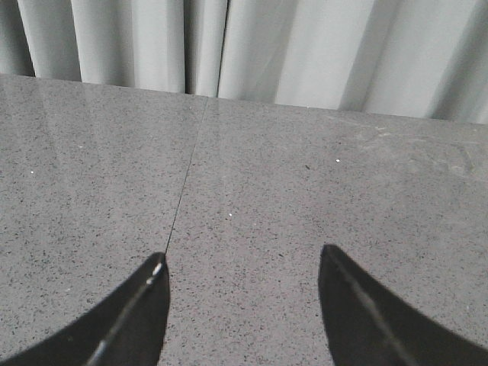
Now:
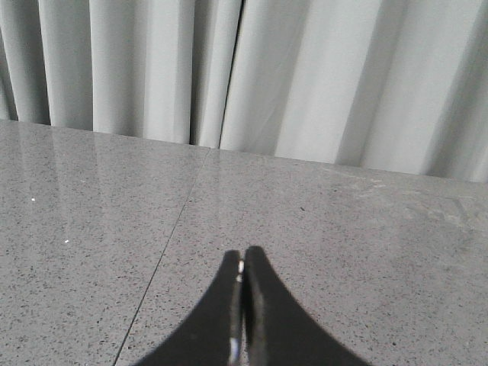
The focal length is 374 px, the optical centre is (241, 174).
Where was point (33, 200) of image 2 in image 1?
[32, 172]
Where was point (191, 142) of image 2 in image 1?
[187, 91]
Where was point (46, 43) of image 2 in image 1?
out of view
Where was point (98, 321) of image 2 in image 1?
hidden
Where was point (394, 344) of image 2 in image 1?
hidden
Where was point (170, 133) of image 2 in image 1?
[164, 82]
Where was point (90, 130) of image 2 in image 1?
[78, 80]
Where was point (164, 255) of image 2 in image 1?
[174, 230]
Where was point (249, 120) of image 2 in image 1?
[249, 66]
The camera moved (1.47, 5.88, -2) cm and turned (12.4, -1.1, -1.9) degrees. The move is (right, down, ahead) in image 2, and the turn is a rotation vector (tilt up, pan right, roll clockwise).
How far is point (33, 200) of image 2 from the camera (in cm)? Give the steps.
Same point in image 1: (32, 172)
Lens distortion: small
With the camera's turn undone = (32, 172) rotated by (-12.4, 1.1, 1.9) degrees = (36, 247)
Disparity in y = 247 - 200 = 47 px
Pixels from centre = 247 - 174 = 73 px
Depth = (focal length * move down - pixels from centre * move ahead) / disparity = (374 * 5.88 - 73 * (-2)) / 47 = (2199.12 - (-146)) / 47 = 2345.12 / 47 = 49.9 cm
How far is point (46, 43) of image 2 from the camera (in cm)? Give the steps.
Same point in image 1: out of view, so can't triangulate
Estimated depth ≈ 67.1 cm
